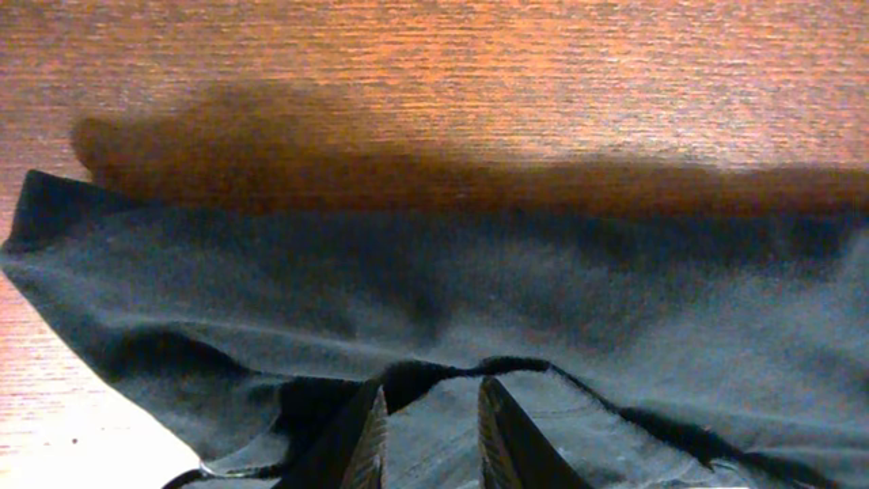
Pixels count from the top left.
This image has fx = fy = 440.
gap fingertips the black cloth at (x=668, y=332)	0.075 m
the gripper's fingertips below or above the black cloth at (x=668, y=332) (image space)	below
